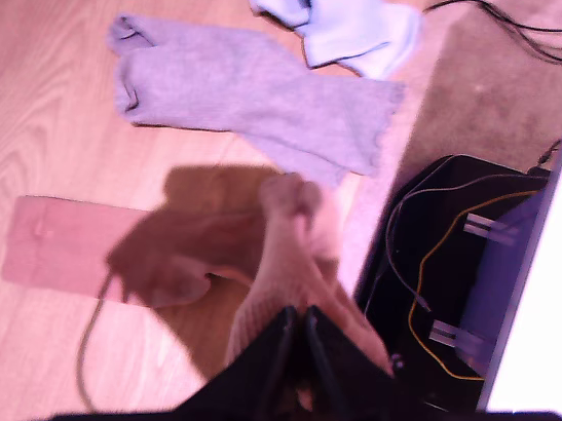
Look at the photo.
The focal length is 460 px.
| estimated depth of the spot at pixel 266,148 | 38.7 centimeters. |
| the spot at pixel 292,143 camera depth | 38.5 centimeters. |
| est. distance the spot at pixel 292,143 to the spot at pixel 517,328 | 22.7 centimeters. |
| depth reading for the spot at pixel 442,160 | 106.4 centimeters. |
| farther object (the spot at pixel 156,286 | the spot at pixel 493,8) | The spot at pixel 493,8. |
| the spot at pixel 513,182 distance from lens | 95.3 centimeters. |
